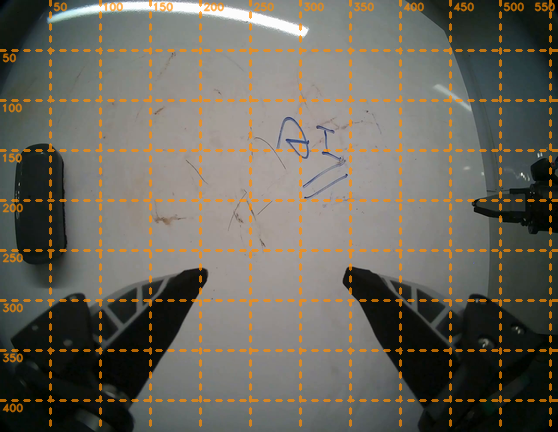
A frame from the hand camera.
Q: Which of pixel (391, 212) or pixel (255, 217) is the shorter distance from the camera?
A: pixel (255, 217)
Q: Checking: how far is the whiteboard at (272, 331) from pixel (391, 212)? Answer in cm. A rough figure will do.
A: about 29 cm
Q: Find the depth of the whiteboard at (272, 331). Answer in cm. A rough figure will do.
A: about 29 cm
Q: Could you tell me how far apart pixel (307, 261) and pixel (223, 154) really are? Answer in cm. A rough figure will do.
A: about 19 cm
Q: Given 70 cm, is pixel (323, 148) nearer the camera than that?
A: yes
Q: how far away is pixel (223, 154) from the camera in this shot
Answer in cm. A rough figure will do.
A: about 27 cm
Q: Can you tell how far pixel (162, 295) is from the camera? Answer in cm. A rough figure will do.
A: about 8 cm
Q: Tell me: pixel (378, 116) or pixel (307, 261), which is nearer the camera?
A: pixel (307, 261)
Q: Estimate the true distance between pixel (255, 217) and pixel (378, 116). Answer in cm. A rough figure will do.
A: about 31 cm
